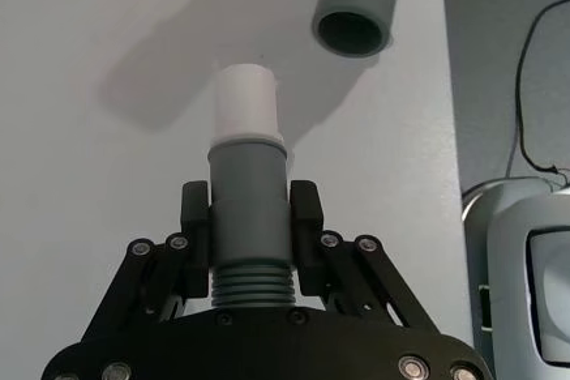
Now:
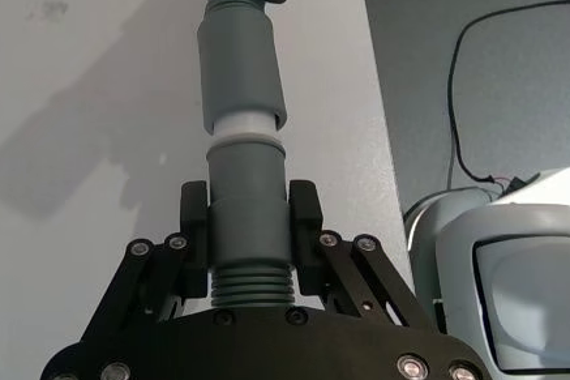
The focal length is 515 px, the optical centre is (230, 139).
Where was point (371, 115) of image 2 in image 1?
[435, 92]
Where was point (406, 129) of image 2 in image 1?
[468, 113]
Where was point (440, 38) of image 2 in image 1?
[514, 20]
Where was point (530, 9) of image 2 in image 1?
out of view
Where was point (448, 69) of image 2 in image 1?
[519, 54]
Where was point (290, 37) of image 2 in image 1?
hidden
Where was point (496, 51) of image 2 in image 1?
out of view
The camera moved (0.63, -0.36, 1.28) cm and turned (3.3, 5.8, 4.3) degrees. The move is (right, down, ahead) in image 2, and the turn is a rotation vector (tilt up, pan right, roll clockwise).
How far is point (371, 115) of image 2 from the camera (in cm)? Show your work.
In image 1: (435, 92)
Lens distortion: small
Without the rotation = (435, 92) rotated by (-3.3, -5.8, -4.3) degrees = (373, 110)
Parallax in y = 110 − 115 = -5 px, too small to triangulate
Depth by eye ≈ 32.4 cm
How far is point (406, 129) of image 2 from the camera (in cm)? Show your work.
In image 1: (468, 113)
Lens distortion: small
Without the rotation = (468, 113) rotated by (-3.3, -5.8, -4.3) degrees = (406, 128)
Parallax in y = 128 − 129 = -1 px, too small to triangulate
Depth by eye ≈ 106.6 cm
